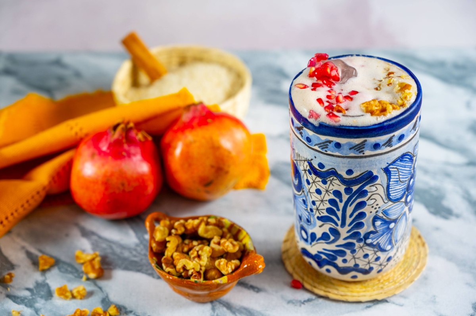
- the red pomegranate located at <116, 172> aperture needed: 73 mm
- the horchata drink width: 78 mm
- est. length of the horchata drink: 143 mm
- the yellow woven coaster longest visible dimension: 92 mm
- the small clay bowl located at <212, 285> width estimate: 77 mm
